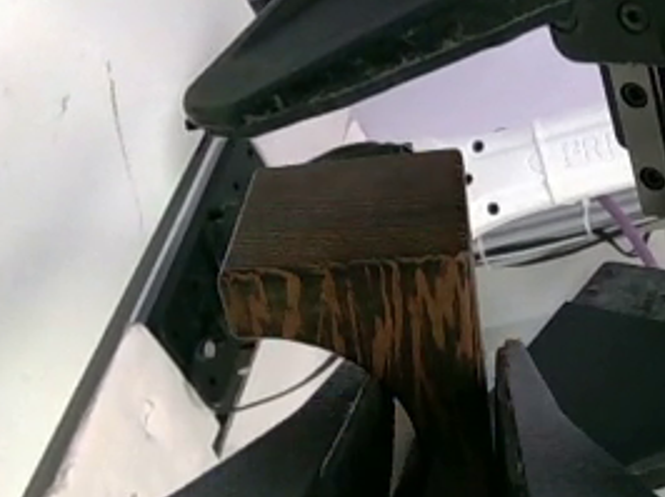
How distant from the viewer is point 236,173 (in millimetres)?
688

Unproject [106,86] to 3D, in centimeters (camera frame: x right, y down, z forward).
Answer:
(-13.0, -9.6, 59.9)

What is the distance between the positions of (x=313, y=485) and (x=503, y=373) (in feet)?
0.134

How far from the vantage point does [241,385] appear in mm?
643

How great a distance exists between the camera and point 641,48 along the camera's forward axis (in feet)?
0.554

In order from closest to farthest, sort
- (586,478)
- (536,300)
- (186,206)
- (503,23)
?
(586,478) → (503,23) → (186,206) → (536,300)

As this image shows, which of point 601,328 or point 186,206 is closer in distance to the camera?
point 601,328

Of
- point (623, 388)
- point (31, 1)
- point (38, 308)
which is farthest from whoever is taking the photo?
point (31, 1)

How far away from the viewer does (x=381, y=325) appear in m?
0.119

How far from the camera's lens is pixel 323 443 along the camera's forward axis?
101mm

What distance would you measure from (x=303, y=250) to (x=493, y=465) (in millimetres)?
37

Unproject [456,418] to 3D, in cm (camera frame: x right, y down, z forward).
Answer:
(1.6, 2.1, 12.3)

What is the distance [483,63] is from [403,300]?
29.88 inches

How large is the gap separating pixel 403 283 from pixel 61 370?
0.413m

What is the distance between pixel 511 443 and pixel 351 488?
1.7cm

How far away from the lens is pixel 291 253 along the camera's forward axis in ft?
0.393

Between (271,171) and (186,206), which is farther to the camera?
(186,206)

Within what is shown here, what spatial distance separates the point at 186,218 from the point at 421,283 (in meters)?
0.521

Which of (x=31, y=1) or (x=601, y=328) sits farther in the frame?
(x=31, y=1)

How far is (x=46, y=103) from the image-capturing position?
0.545 m

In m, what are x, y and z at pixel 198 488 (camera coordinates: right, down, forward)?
(-0.012, 0.022, 0.091)

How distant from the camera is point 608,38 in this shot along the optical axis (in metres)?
0.172

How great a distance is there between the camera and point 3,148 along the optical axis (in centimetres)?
50.5
